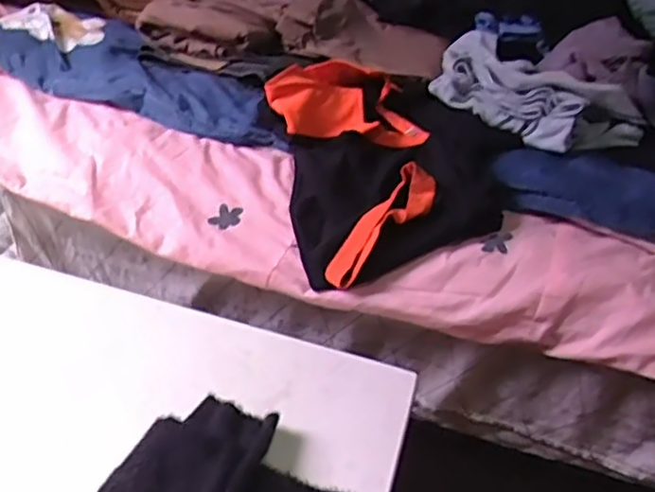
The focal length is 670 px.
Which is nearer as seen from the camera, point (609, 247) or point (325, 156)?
point (609, 247)

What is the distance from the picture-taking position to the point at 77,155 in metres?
0.74

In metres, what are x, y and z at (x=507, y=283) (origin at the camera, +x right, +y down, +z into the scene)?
(0.174, 0.036, 0.650)

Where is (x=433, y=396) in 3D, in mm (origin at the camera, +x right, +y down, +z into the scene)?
(115, 164, 730)

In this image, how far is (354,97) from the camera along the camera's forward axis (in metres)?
0.77

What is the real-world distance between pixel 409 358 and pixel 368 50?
443 millimetres

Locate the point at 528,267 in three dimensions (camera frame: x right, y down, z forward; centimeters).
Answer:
(19.3, 2.0, 64.6)

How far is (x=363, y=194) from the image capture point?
27.18 inches

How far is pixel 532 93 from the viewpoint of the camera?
2.610 ft

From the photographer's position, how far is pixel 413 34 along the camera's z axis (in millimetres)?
990

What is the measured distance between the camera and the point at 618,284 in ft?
2.04

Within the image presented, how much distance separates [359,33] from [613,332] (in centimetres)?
56.9

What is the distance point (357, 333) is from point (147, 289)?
0.811 ft

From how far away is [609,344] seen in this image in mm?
618

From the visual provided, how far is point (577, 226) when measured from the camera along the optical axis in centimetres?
68.0

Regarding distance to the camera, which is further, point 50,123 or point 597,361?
point 50,123

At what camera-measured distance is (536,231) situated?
672mm

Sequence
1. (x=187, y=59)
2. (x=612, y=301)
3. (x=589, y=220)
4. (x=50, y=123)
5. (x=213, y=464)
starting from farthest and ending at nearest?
1. (x=187, y=59)
2. (x=50, y=123)
3. (x=589, y=220)
4. (x=612, y=301)
5. (x=213, y=464)

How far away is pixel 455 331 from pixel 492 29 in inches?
19.48

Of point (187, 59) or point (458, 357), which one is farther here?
point (187, 59)

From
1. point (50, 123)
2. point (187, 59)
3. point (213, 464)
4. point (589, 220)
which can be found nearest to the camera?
point (213, 464)

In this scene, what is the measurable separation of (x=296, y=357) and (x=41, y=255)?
0.34m

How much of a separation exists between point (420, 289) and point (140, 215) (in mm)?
301
